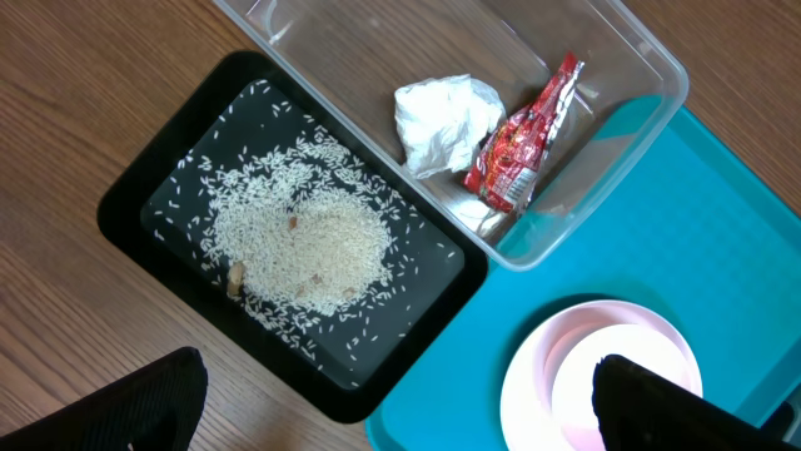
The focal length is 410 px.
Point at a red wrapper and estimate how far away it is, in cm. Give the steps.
Position in the image: (502, 176)
Edge pixels: (489, 204), (574, 57)
Size in pixels = sqrt((574 - 489)**2 + (204 - 57)**2) = 170 px
Physical size ~ 13.4 cm
Depth = focal length * physical size / size in pixels = 410 * 13.4 / 170 = 32.3 cm
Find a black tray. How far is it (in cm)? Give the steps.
Position in the image: (140, 194)
Edge pixels: (164, 128), (422, 350)
Size in pixels = sqrt((422 - 164)**2 + (350 - 128)**2) = 340 px
Physical size ~ 27.6 cm
Depth = focal length * physical size / size in pixels = 410 * 27.6 / 340 = 33.3 cm
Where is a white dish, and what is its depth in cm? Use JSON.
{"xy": [532, 431], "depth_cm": 37.6}
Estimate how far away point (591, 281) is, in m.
0.377
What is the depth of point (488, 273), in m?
0.365
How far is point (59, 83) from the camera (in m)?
0.341
